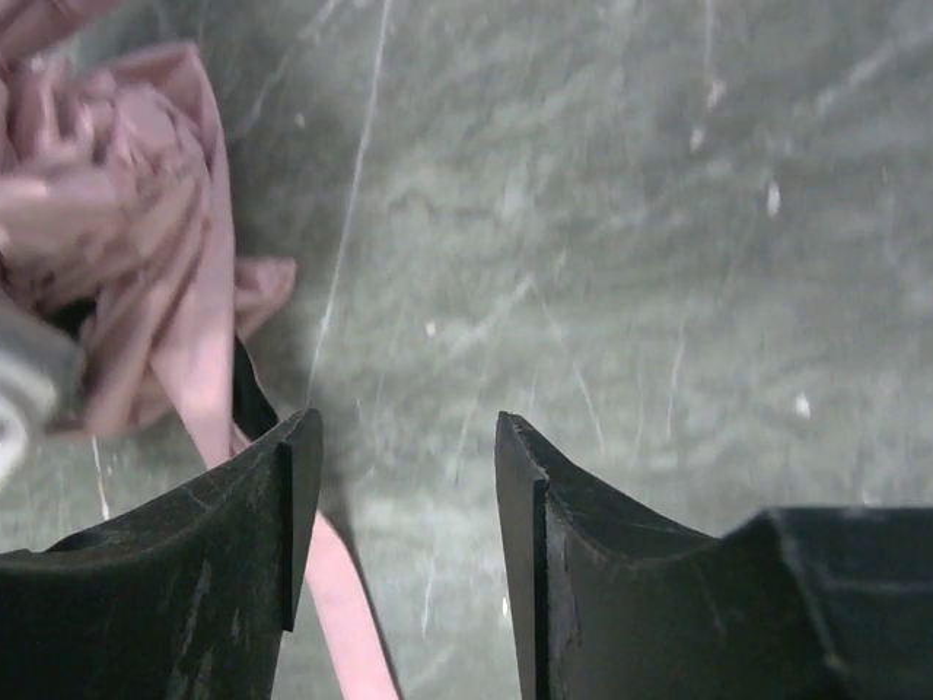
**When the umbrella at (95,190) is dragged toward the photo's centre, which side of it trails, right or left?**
left

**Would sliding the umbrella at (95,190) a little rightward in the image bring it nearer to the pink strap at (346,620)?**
yes

